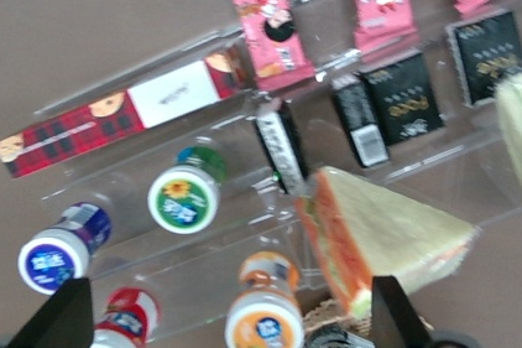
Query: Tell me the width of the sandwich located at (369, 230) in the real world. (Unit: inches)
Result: about 4.4 inches
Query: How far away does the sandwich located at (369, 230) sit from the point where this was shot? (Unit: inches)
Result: about 13.1 inches
